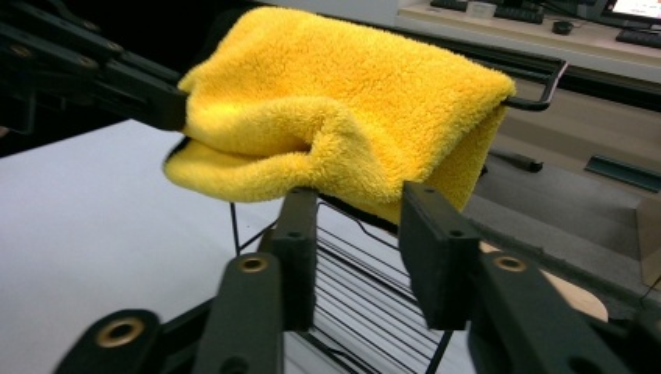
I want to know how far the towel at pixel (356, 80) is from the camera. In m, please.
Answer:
0.145 m
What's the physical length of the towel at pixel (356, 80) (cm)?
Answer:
15.0 cm
